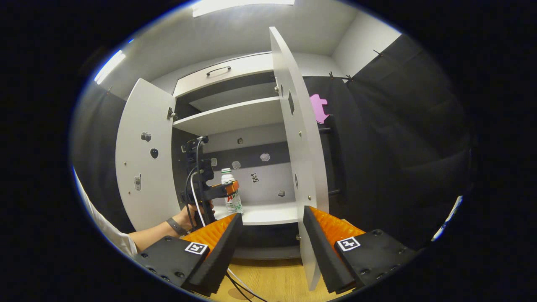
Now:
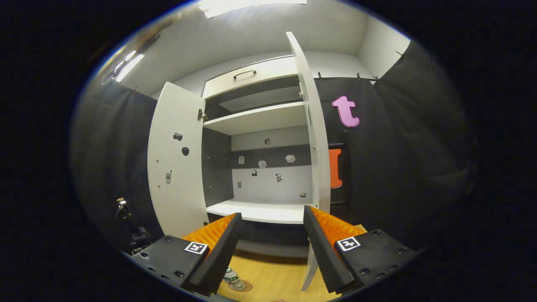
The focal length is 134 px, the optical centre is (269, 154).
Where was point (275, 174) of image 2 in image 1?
[250, 174]
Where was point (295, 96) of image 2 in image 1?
[270, 92]
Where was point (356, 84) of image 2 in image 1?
[329, 83]
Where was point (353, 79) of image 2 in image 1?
[325, 77]
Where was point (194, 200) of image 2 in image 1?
[168, 207]
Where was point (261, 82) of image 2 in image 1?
[235, 78]
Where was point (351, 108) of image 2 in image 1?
[324, 105]
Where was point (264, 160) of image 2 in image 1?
[238, 160]
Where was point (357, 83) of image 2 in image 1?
[329, 82]
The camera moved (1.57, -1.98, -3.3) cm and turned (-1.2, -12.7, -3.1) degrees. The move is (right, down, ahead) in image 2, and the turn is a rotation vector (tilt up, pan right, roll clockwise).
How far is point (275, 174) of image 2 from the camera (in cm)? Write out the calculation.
Match in image 1: (250, 174)
Lens distortion: small
With the camera's turn undone = (250, 174) rotated by (1.2, 12.7, 3.1) degrees = (279, 171)
Parallax in x = 279 - 275 = 4 px, too small to triangulate
Depth ~ 75.5 cm
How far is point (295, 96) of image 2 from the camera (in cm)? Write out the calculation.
Match in image 1: (270, 92)
Lens distortion: too large to triangulate
Depth ~ 65.5 cm
